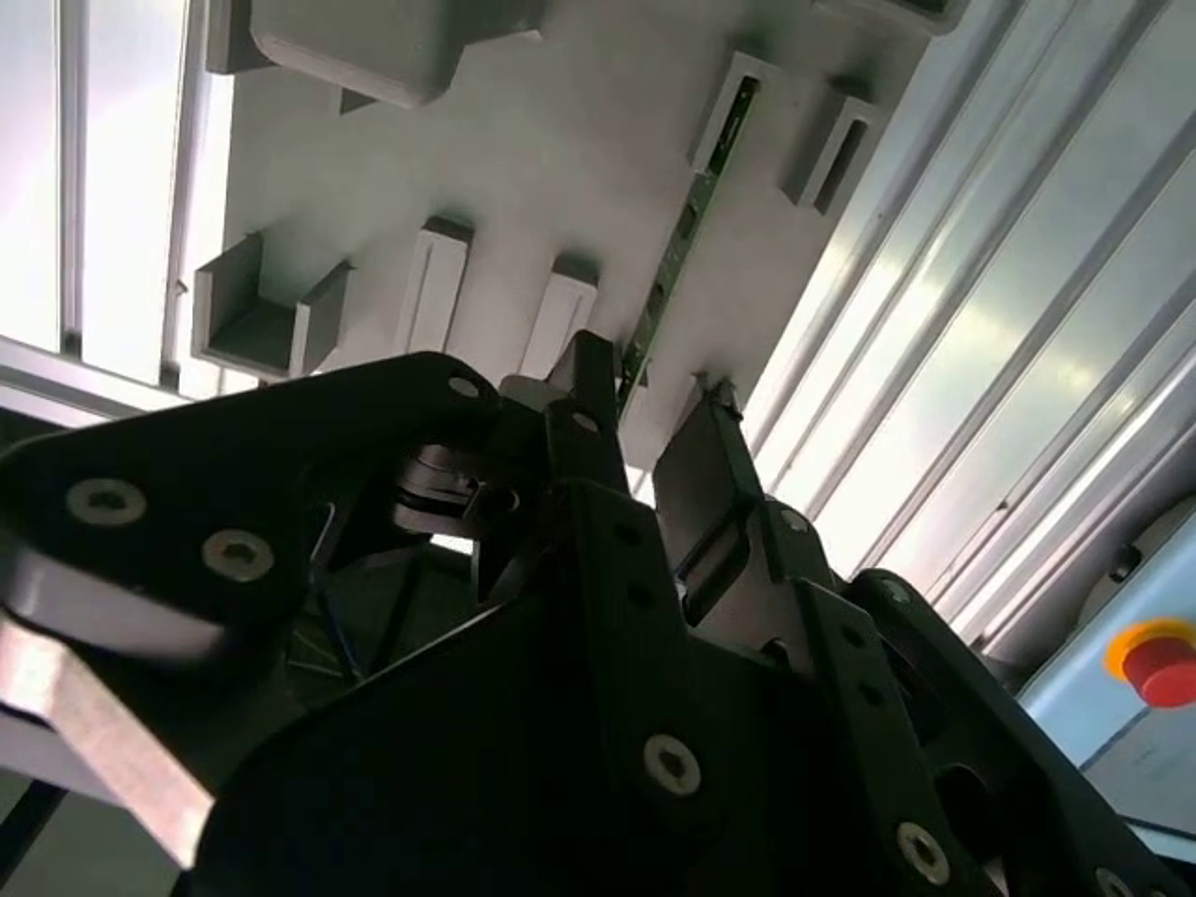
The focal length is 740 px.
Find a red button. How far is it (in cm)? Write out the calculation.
Pixel: (1161, 668)
Endpoints: (1159, 638), (1159, 707)
Span in pixels = 707 - 638 = 69 px
Real span ≈ 2.9 cm
Depth = focal length · real span / span in pixels = 740 · 2.9 / 69 = 31.1 cm
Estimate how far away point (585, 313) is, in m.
0.27
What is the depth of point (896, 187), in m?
0.26
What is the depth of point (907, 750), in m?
0.08
